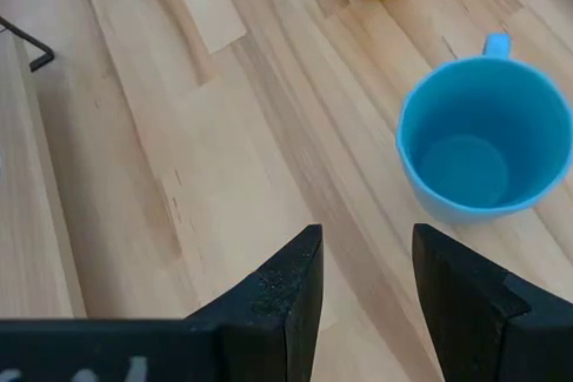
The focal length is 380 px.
If we only count the gripper's forward direction, how far is the blue mug at (487, 135) from the fingertips? Roughly is fine.
17 cm
how much left or right till im lined up with the blue mug at (487, 135)
Roughly is fine.
10 cm to the right
